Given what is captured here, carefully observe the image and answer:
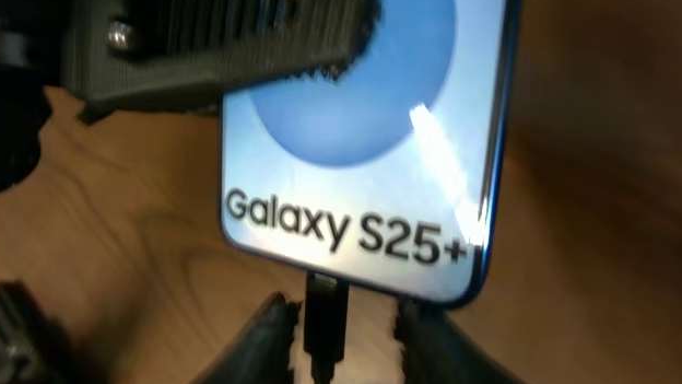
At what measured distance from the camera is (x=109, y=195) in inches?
17.92

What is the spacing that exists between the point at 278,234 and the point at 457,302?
0.152 ft

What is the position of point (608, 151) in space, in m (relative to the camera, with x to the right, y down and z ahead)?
(0.198, -0.030, 0.264)

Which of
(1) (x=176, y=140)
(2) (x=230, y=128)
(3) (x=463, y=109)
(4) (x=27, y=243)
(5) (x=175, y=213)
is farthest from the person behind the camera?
(4) (x=27, y=243)

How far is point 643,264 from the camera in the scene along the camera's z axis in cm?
23.7

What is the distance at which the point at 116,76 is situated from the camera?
8.7 cm

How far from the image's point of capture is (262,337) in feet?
0.229

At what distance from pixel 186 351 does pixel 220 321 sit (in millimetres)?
47

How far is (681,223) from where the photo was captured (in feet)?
0.776

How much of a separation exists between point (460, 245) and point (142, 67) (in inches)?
3.37

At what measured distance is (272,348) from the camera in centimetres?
7.5

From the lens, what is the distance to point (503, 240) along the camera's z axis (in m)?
0.272

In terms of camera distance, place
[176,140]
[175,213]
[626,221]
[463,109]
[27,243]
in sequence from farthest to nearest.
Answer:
1. [27,243]
2. [176,140]
3. [175,213]
4. [626,221]
5. [463,109]

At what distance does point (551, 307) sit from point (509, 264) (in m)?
0.038

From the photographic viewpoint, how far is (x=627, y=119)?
0.266 metres

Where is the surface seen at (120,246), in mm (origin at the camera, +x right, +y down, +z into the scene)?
(-265, 66, 420)

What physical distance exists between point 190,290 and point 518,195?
322 mm

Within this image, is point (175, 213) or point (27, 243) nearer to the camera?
point (175, 213)

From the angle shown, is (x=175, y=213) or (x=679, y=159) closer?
(x=679, y=159)

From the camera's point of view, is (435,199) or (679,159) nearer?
(435,199)

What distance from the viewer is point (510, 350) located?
248 mm

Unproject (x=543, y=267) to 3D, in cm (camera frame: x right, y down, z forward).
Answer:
(14.6, 5.4, 25.6)

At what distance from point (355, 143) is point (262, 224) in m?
0.035
